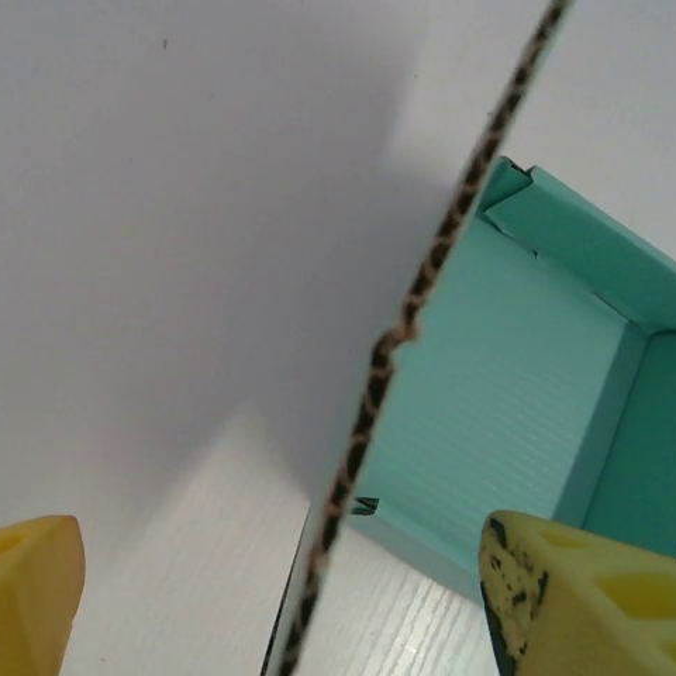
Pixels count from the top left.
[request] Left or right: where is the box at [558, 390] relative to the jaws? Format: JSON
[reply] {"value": "right"}
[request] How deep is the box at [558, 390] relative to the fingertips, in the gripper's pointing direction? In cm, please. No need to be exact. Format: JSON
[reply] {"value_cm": 14}
